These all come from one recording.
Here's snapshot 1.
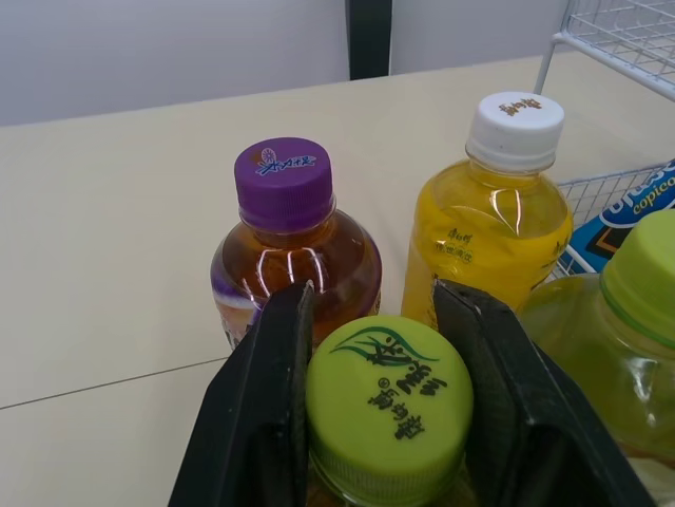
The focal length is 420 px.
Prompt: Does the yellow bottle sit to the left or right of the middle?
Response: right

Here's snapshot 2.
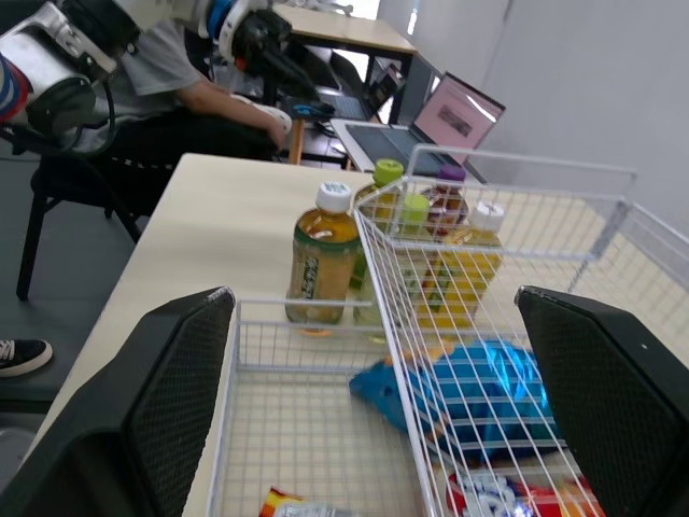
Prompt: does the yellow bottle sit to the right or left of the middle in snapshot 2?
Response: right

